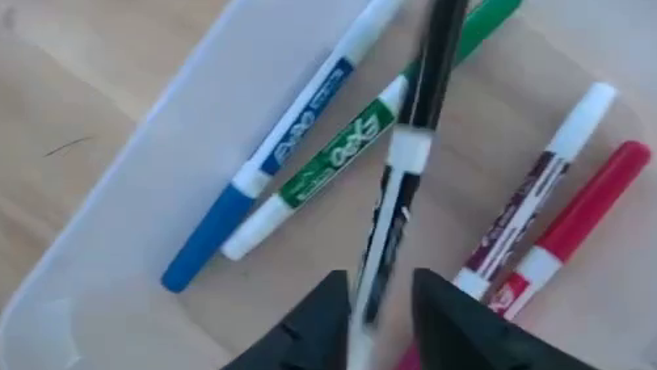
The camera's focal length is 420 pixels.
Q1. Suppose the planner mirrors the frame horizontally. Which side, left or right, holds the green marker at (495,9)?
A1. Left.

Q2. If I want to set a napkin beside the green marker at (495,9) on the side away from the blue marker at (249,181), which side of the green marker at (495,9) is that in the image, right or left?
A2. Right.

